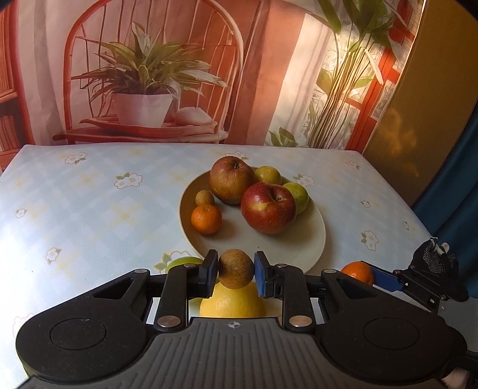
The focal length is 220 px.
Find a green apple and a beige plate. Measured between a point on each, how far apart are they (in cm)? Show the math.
Green apple: pixel (301, 196), depth ≈ 30.0 cm
Beige plate: pixel (299, 246), depth ≈ 28.6 cm
Offset across the image ≈ 6.7 cm
Depth offset = 30.0 - 28.6 = 1.4 cm
Distance = sqrt(offset across the image^2 + depth offset^2) = sqrt(6.7^2 + 1.4^2) = 6.8 cm
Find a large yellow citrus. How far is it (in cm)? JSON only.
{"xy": [226, 303], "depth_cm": 17.2}
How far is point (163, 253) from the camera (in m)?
0.25
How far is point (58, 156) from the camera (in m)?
0.33
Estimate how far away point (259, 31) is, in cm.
36.8
